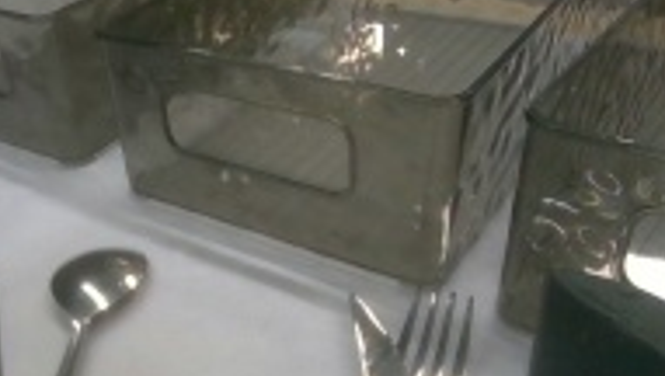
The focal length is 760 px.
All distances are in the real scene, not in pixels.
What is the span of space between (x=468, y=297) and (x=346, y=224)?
0.050 m

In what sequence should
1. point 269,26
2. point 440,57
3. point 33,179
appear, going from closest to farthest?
point 33,179, point 269,26, point 440,57

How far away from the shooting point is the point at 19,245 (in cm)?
30.6

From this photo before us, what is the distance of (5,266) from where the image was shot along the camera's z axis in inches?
11.59

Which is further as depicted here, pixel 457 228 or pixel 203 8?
pixel 203 8

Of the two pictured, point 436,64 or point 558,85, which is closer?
point 558,85

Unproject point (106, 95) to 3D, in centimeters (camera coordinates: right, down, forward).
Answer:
(-11.0, -4.5, 36.0)

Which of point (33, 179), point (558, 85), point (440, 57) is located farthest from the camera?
point (440, 57)

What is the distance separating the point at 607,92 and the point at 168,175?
169mm

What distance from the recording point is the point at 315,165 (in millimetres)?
307

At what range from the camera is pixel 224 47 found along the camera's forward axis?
38.7 cm

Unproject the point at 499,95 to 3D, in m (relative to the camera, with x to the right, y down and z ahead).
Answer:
(0.054, -0.030, 0.268)

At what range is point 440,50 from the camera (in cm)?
46.2

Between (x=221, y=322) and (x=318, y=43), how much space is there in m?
0.245

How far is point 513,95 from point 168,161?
0.135m

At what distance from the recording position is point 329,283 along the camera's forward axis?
0.286 m

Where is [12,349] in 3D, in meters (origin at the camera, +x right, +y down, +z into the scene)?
(-0.115, 0.058, 0.254)

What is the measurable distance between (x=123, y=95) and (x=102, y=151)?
7.1 centimetres

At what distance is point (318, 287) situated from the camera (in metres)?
0.284

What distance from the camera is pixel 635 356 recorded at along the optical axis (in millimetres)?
71

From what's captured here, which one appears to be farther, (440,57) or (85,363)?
(440,57)

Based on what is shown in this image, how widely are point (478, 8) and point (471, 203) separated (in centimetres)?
24.7

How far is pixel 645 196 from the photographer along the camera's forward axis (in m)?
0.215
